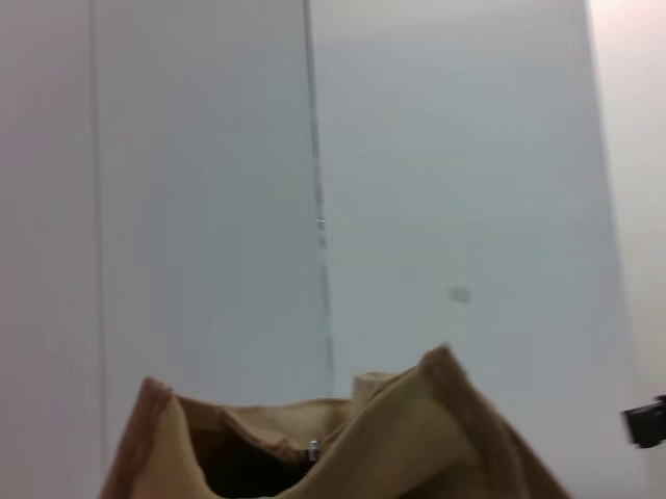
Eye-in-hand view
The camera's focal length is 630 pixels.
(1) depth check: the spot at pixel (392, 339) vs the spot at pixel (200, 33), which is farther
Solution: The farther one is the spot at pixel (392, 339).
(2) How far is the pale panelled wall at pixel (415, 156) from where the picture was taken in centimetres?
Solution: It's roughly 98.6 cm from the lens.
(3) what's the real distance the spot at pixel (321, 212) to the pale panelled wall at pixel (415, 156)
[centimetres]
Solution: The distance is about 18.1 cm.
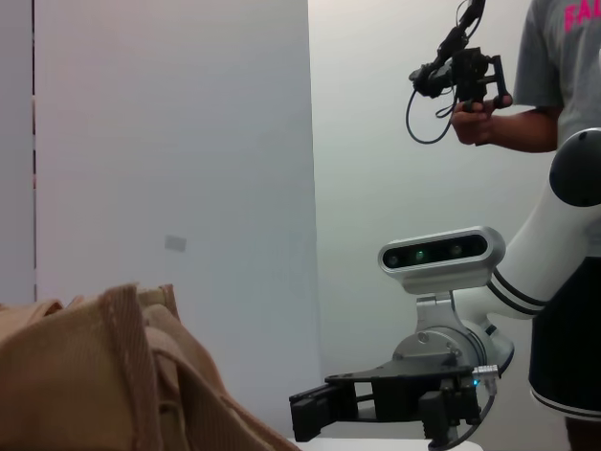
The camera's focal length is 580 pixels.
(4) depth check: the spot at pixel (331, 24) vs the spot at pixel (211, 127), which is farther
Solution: The farther one is the spot at pixel (331, 24).
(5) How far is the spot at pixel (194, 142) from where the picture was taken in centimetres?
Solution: It's roughly 92.2 cm from the lens.
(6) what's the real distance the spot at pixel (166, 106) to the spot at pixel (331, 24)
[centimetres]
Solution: The distance is about 112.2 cm.
